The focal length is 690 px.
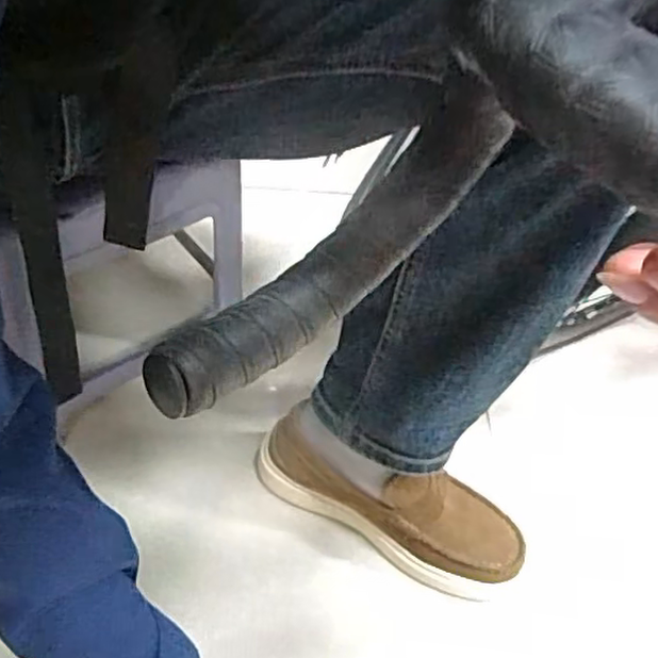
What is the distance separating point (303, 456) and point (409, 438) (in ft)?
0.41

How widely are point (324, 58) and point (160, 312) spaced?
439mm

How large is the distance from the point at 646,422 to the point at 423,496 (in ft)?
1.33

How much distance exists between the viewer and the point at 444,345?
0.54 m

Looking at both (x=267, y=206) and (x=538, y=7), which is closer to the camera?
(x=538, y=7)

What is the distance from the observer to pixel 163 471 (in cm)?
68.3

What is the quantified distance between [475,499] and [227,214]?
36.2 centimetres

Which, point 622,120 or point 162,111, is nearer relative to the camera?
point 622,120

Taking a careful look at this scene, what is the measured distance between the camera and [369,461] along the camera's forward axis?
2.088ft

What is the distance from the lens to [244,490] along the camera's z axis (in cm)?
70.2

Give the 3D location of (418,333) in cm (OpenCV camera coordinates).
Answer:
(6.3, 0.8, 54.6)

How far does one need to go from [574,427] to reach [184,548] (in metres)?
0.58

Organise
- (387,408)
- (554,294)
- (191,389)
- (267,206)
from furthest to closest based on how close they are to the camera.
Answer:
(267,206) > (387,408) > (554,294) > (191,389)

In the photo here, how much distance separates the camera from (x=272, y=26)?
1.497ft

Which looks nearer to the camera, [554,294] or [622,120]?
[622,120]

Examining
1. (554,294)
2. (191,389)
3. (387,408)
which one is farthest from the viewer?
(387,408)

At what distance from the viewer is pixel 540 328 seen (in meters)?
0.52

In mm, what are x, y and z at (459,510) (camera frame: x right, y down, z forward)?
(124, 179, 685)

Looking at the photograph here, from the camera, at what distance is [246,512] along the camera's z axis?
68.7 cm

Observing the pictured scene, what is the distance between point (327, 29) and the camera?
1.465 ft

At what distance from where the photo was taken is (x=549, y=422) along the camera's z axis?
100.8 centimetres

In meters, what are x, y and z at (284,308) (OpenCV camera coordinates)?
(-0.018, -0.007, 0.272)

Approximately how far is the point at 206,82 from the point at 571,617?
0.76 meters
